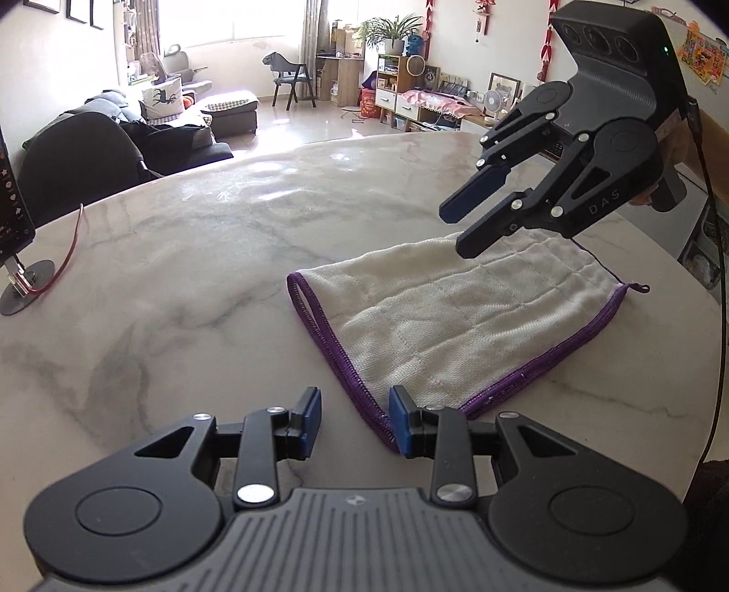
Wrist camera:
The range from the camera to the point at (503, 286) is 239 mm.
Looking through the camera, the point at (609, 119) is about 134 mm away.
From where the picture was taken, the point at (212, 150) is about 1009 mm away.
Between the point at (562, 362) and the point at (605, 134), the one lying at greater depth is the point at (562, 362).
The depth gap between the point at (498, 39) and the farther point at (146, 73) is 936 mm.
